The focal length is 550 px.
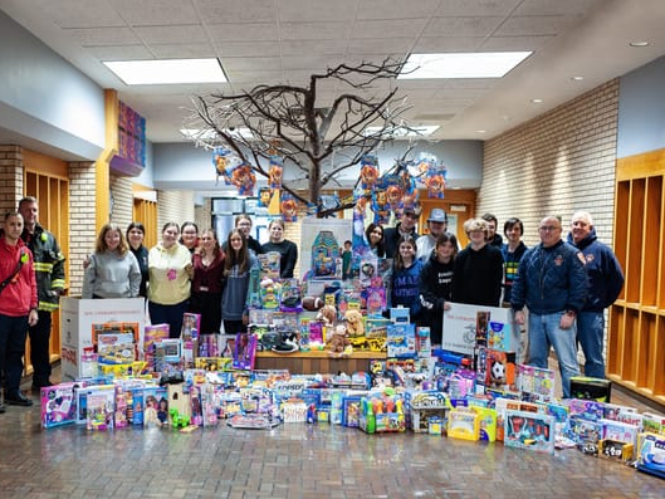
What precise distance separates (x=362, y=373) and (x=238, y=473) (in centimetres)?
146

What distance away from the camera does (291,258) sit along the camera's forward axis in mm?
5520

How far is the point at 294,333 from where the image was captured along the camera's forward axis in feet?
15.3

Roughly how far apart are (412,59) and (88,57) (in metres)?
3.19

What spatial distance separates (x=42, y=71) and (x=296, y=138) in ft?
17.2

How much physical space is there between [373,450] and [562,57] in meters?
4.11

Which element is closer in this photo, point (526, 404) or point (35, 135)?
point (526, 404)

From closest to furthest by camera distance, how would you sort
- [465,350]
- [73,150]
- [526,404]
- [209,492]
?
[209,492] → [526,404] → [465,350] → [73,150]

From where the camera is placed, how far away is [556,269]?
438 centimetres

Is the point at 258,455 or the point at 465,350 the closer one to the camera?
the point at 258,455

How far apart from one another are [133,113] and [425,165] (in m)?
4.46

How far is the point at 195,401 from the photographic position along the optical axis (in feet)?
13.2

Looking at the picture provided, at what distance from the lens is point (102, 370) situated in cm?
445

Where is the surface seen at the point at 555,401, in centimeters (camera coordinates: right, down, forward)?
(158, 108, 388)

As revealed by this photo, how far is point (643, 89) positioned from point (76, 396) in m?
5.77

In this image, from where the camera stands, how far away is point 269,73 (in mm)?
5927

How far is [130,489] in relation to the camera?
3043 millimetres

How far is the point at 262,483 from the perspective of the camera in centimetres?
312

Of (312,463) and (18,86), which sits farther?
(18,86)

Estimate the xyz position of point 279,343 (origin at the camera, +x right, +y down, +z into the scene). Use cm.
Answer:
(-44, 78, 454)

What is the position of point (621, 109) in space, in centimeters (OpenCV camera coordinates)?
(304, -147, 572)

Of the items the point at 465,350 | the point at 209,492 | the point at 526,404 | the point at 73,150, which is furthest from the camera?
the point at 73,150

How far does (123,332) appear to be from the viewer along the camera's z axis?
4.62 metres
